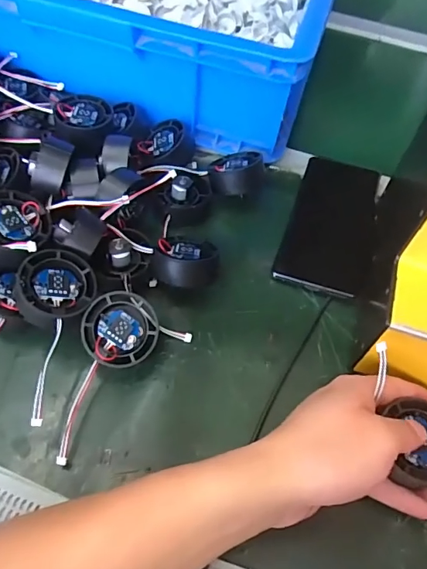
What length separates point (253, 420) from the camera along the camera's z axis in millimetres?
314

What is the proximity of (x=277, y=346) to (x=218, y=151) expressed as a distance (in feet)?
0.733

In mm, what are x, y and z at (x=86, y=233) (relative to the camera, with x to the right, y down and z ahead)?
(-98, -39, 344)

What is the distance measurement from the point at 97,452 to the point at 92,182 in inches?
8.37

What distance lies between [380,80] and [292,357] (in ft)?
3.354

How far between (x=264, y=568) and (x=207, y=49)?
39.7 cm

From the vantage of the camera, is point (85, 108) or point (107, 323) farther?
point (85, 108)

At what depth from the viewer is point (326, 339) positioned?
0.361m

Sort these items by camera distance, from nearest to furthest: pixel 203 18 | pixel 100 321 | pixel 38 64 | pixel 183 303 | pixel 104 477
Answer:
pixel 104 477
pixel 100 321
pixel 183 303
pixel 38 64
pixel 203 18

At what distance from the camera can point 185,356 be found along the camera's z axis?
33.7 centimetres

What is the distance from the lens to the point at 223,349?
0.342 m

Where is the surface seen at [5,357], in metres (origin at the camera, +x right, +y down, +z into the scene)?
(-0.151, 0.053, 0.325)

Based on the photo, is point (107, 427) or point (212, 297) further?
point (212, 297)

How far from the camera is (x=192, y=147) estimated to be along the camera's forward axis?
438 mm

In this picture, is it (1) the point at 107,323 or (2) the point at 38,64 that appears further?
(2) the point at 38,64

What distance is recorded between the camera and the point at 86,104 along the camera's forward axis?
1.393 feet

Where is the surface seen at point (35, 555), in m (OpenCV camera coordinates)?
(-0.081, 0.124, 0.205)

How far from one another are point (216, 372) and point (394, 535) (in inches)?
6.11

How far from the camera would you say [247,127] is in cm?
44.7

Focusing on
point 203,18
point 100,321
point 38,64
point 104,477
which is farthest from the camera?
point 203,18

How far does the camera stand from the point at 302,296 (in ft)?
1.256

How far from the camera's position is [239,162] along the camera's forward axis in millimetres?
425

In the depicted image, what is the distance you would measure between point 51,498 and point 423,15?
1.178m
